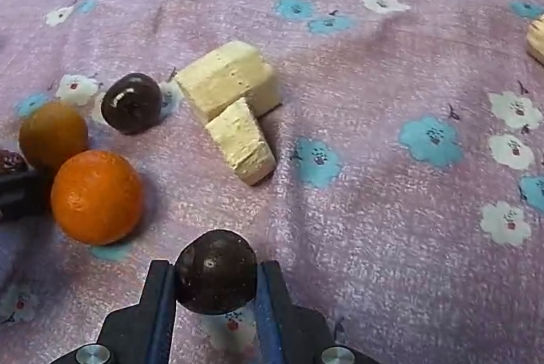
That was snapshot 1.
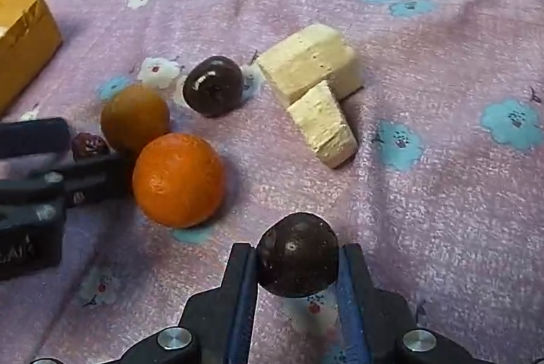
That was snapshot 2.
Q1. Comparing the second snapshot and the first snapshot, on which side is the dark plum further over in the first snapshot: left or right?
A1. left

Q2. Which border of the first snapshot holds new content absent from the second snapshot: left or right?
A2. right

